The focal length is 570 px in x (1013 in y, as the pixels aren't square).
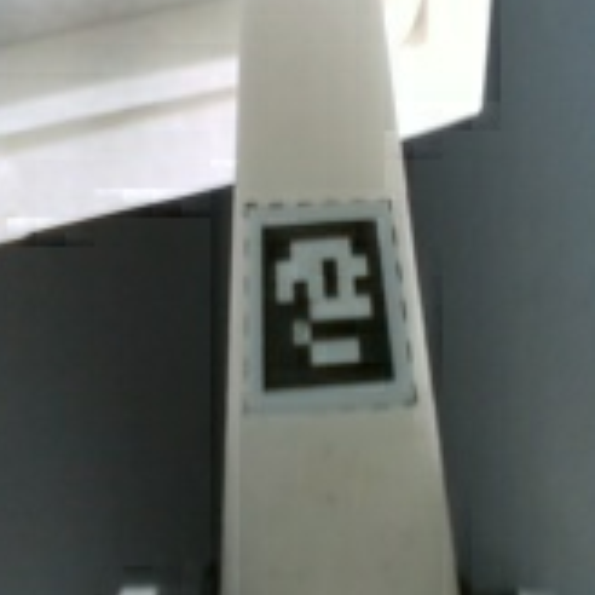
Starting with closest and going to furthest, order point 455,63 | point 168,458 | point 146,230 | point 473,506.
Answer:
point 455,63, point 146,230, point 168,458, point 473,506

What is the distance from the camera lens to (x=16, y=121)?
20.1cm

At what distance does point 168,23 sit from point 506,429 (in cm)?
22.6

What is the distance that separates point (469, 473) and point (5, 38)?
0.270 metres

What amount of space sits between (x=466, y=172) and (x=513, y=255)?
4.1 centimetres

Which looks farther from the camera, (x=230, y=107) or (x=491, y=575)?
(x=491, y=575)

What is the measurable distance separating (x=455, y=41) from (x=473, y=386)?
0.142m

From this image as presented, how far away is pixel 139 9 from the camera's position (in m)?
0.215

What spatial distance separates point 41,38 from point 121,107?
0.041 metres

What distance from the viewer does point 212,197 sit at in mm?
253

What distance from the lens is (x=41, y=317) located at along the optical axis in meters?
0.274

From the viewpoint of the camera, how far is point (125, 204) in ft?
0.708

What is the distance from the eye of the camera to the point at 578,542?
37.6 cm

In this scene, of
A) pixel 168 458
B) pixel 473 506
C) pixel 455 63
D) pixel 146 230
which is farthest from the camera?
pixel 473 506

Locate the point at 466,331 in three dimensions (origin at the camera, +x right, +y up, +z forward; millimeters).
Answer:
(87, -10, 295)

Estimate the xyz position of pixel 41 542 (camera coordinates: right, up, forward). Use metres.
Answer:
(-0.152, -0.082, 0.341)

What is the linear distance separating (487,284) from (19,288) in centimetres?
22.3

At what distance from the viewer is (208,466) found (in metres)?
0.323

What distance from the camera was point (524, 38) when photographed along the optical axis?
0.234m

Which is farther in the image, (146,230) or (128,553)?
(128,553)

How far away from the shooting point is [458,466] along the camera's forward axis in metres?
0.337

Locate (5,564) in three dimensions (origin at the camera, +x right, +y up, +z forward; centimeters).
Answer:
(-17.7, -9.1, 34.7)
